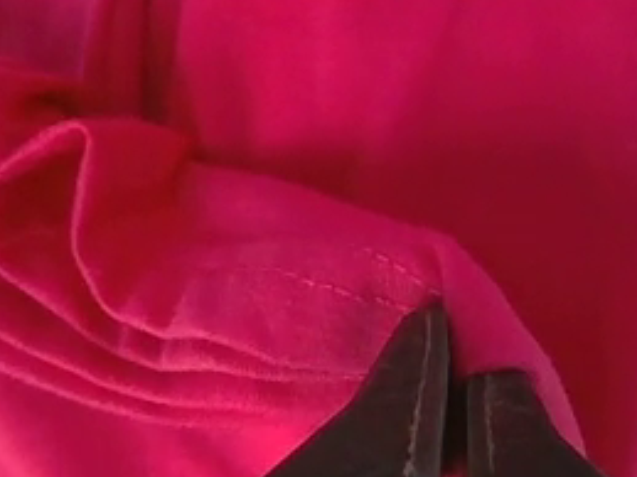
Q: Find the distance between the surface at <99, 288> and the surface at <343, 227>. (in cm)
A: 4.1 centimetres
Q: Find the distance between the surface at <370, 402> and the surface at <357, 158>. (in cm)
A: 8.0 centimetres
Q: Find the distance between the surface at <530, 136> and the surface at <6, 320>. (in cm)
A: 9.6 centimetres
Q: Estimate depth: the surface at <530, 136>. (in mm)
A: 174 millimetres
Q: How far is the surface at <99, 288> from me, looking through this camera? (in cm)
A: 17.6 centimetres
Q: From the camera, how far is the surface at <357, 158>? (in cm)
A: 19.1 centimetres
